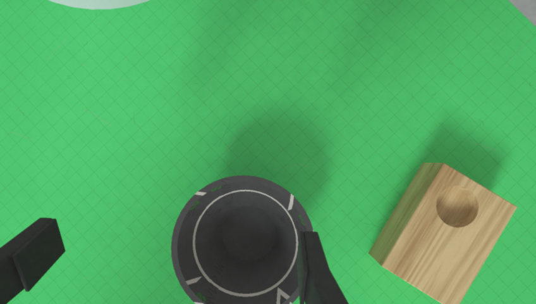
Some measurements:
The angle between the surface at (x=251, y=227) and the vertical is 90°.
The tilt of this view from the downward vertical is 3°.
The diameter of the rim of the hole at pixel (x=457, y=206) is 2.6 cm.
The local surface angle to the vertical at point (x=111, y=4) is 15°.
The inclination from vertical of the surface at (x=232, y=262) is 27°.
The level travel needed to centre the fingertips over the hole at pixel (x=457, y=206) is 15.8 cm.
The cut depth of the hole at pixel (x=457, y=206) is 1.0 cm.
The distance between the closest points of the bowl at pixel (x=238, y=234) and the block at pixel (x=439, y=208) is 4.6 cm.
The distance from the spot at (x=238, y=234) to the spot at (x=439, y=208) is 13.9 cm.
